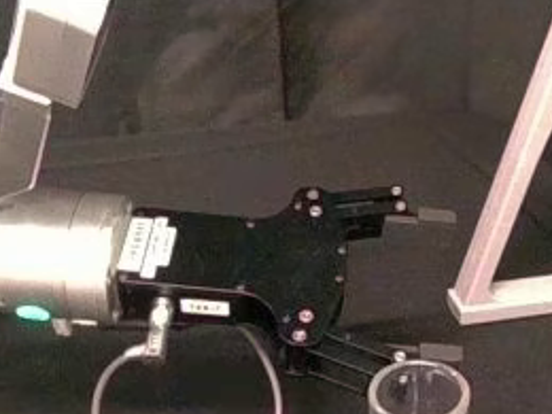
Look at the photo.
does the spot at pixel <90, 315> sit closer to the lens than the spot at pixel <209, 349> does
a: No b: Yes
b
Now find how far the spot at pixel <156, 264> is from the spot at pixel <177, 249>.
12mm
how far is it the spot at pixel <109, 319> to the spot at pixel <238, 391>
a: 247mm b: 114mm c: 24mm d: 53mm
b
Which of the two, the spot at pixel <177, 249> or the spot at pixel <238, 391>, is further from the camera?
a: the spot at pixel <177, 249> b: the spot at pixel <238, 391>
b
depth of the spot at pixel <472, 289>
a: 250mm b: 504mm c: 355mm
b
Distance of the spot at pixel <156, 264> from the lens?
a: 243mm b: 361mm
b
Depth to the spot at pixel <109, 319>, please.
a: 522mm b: 370mm
b
